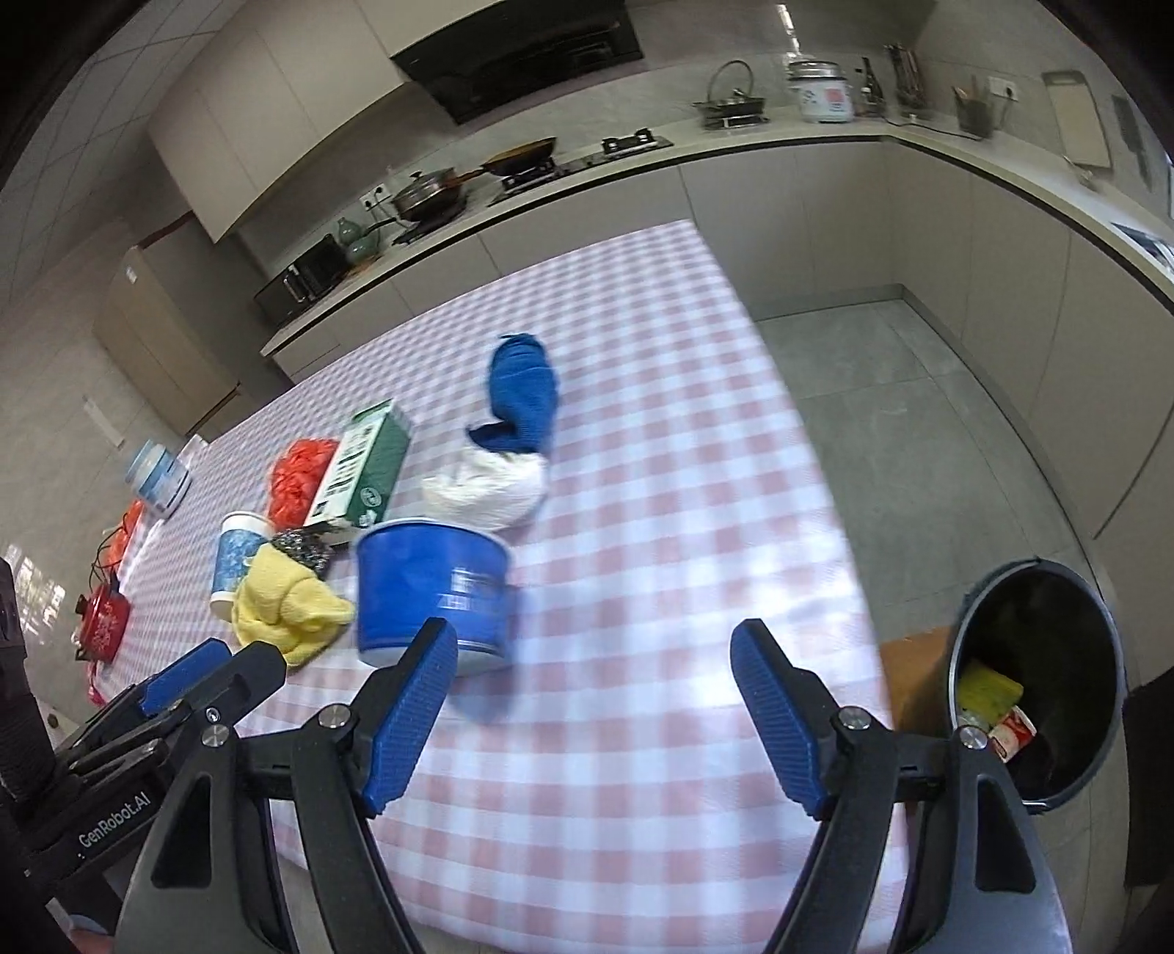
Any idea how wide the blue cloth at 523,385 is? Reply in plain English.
Something like 49 mm.
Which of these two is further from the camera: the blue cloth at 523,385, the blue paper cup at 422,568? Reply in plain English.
The blue cloth sits farther back.
